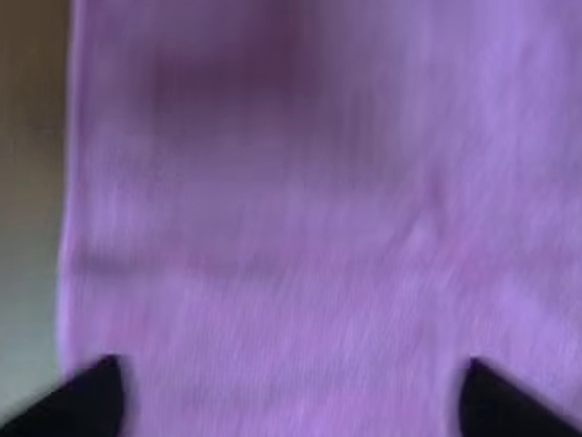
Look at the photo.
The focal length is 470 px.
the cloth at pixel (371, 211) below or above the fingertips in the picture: above
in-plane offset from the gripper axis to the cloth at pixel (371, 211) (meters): 0.04 to the right / 0.02 down
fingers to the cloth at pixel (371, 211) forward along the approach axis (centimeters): 12
